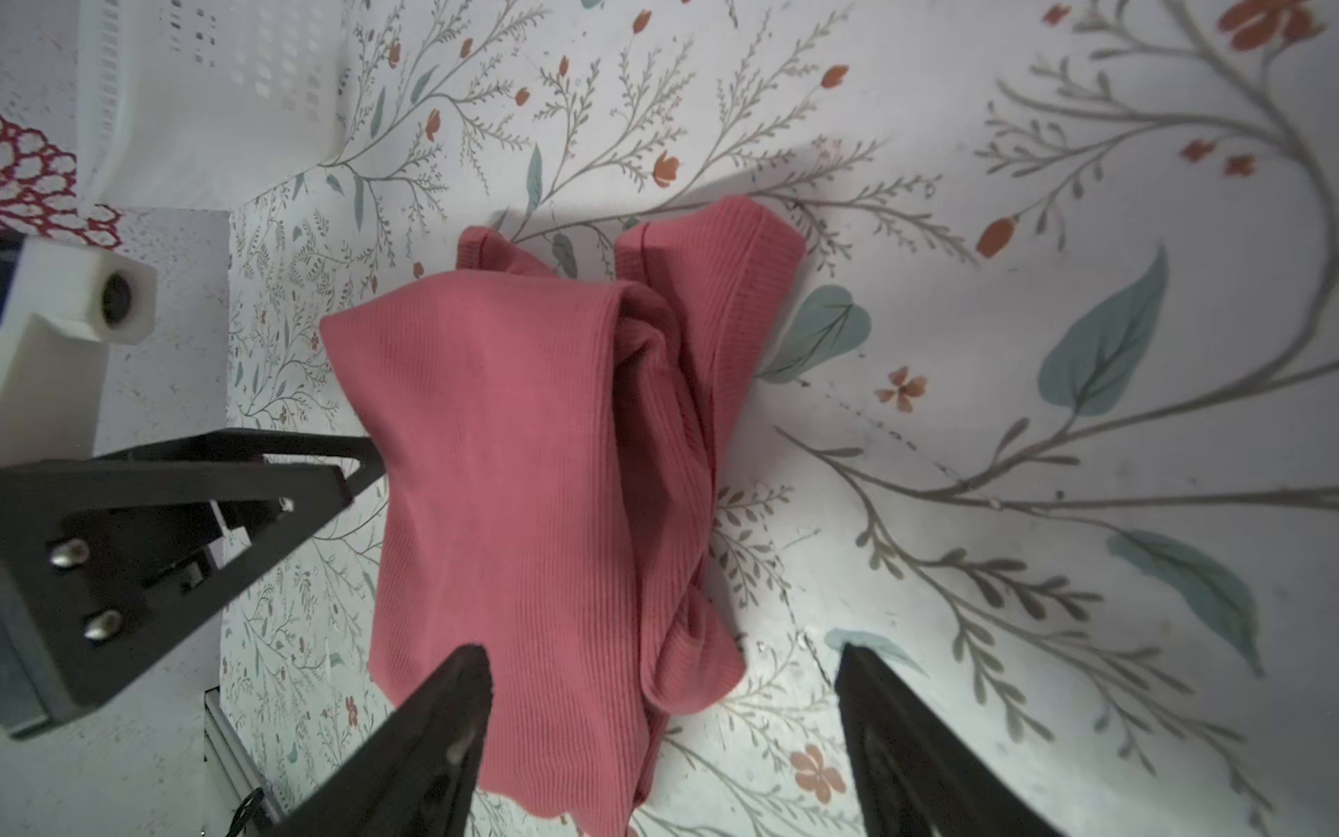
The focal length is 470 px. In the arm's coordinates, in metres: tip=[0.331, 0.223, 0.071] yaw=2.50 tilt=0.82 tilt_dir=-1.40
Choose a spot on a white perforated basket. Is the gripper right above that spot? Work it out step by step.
White perforated basket: pixel (206, 79)
Spot straight below the gripper: (776, 599)
Error right in the image ≈ -0.281 m
Error up in the image ≈ 0.226 m
Image right, in the arm's axes = (cos(yaw), sin(yaw)) = (cos(2.50), sin(2.50)) = (-0.801, 0.598)
Image up, in the arm's axes = (-sin(yaw), cos(yaw)) = (-0.598, -0.801)
Move = error right × image right + error up × image up = -0.281 × (-0.801, 0.598) + 0.226 × (-0.598, -0.801) = (0.090, -0.349) m
Goal = tip + move = (0.331, 0.223) + (0.090, -0.349) = (0.421, -0.126) m
Distance to move = √(0.090² + (-0.349)²) = 0.360 m
Lined up (within 0.02 m)? 0.360 ≥ 0.02, so no
